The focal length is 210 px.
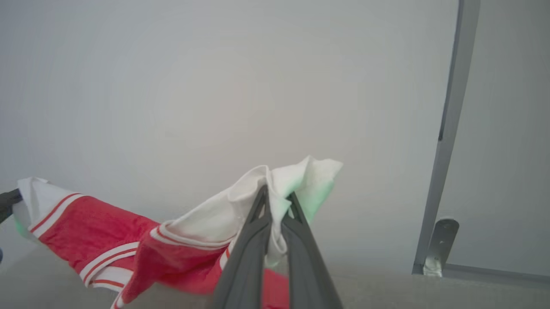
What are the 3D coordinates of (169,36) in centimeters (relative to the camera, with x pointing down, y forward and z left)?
(-20.8, 37.0, 18.5)

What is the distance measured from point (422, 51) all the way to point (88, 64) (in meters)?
0.616

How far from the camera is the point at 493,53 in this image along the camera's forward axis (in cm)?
27.1

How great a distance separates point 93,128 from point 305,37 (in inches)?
21.23

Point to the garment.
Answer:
(85,223)

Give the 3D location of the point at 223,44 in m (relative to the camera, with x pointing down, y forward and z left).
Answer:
(-0.184, 0.354, 0.085)

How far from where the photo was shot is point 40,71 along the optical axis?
468mm

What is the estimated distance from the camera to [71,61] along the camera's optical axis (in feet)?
1.433

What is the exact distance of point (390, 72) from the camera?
0.314 metres

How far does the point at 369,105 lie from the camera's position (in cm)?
34.3

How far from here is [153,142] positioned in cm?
48.6

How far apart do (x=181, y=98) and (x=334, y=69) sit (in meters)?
0.291

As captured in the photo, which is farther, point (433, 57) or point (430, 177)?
point (430, 177)

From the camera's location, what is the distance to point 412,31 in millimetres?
283

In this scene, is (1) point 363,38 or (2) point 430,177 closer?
(1) point 363,38

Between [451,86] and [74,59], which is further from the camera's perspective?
[74,59]

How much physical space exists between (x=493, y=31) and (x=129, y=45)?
0.580m

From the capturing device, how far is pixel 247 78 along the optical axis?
370 mm
